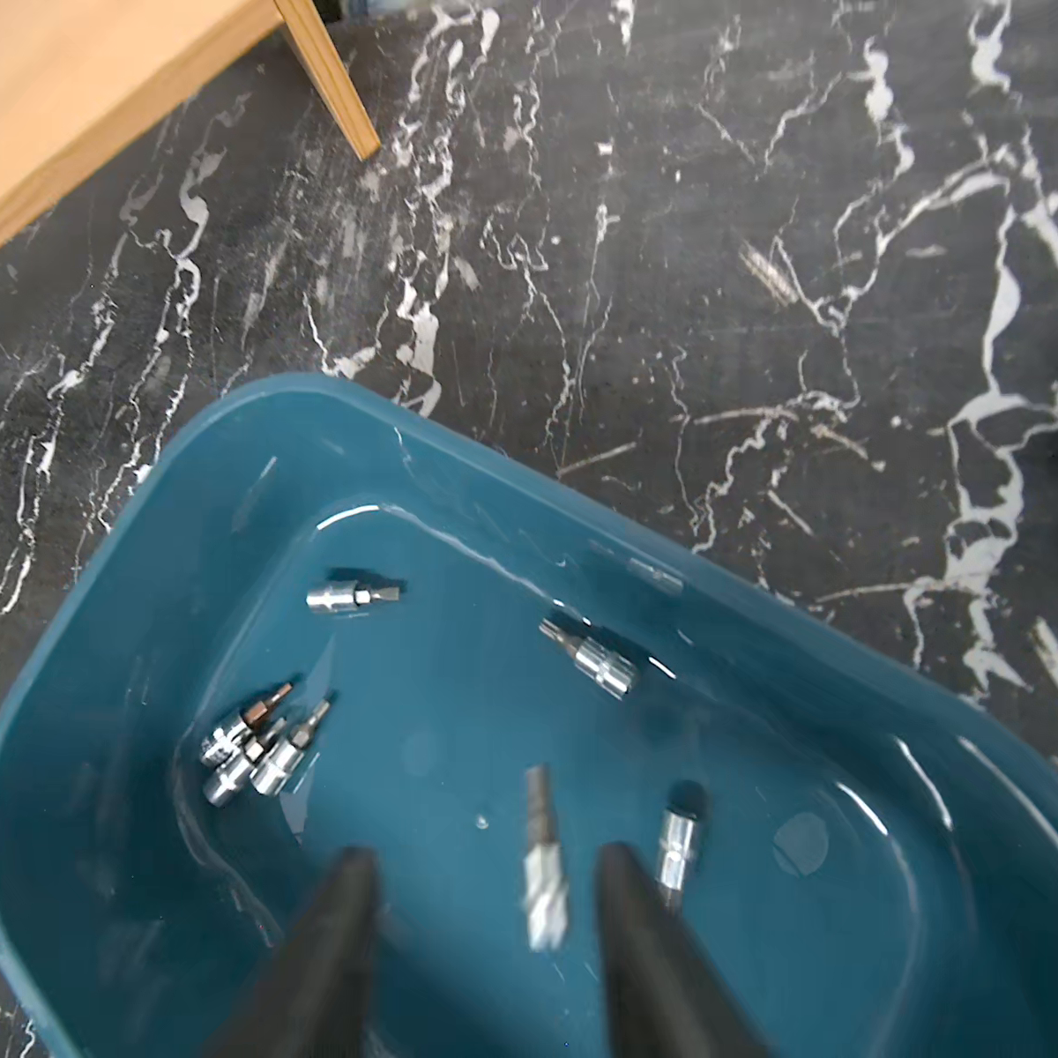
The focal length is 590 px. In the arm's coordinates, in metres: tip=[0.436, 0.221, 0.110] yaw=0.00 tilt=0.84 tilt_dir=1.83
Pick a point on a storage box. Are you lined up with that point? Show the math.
Storage box: pixel (97, 734)
Where the gripper would land if lowered vertically: (575, 822)
Gap right in the picture ≈ -0.147 m
Gap up in the picture ≈ 0.023 m
Picture right, in the arm's axes = (cos(yaw), sin(yaw)) = (cos(0.00), sin(0.00)) = (1.000, 0.000)
Picture up, in the arm's axes = (-sin(yaw), cos(yaw)) = (0.000, 1.000)
Move = gap right · picture right + gap up · picture up = -0.147 · (1.000, 0.000) + 0.023 · (0.000, 1.000) = (-0.147, 0.023) m
Target = tip + move = (0.436, 0.221) + (-0.147, 0.023) = (0.289, 0.244) m
Distance to move = √((-0.147)² + 0.023²) = 0.149 m
Lined up (within 0.02 m)? 0.149 ≥ 0.02, so no
